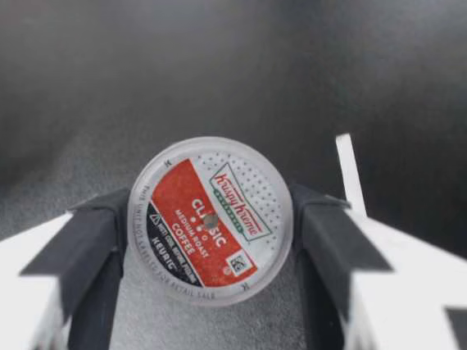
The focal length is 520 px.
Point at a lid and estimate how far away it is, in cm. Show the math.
Position in the image: (210, 202)
Endpoints: (210, 137), (210, 305)
Size in pixels = 305 − 137 = 168 px
Physical size ≈ 3.8 cm
Depth = focal length × physical size / size in pixels = 520 × 3.8 / 168 = 11.8 cm
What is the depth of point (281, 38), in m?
0.390
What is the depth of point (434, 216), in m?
0.288
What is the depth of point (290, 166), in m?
0.329
